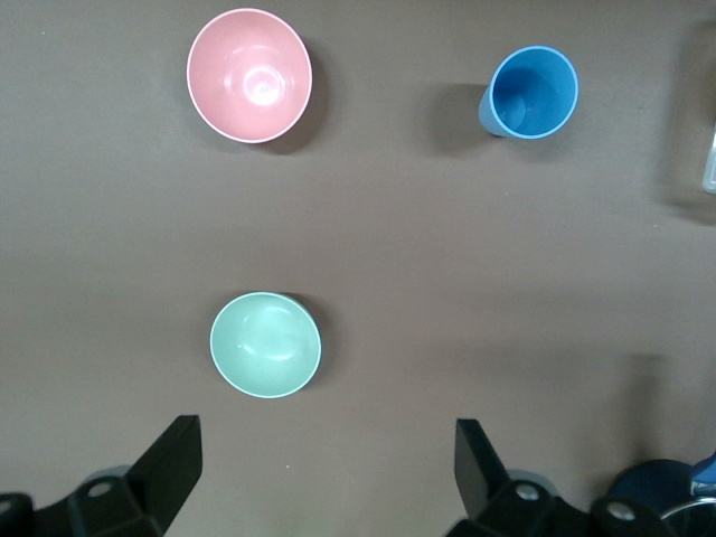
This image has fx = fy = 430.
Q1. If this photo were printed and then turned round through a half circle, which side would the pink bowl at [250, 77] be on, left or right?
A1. right

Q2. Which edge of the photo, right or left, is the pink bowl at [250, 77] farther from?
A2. right

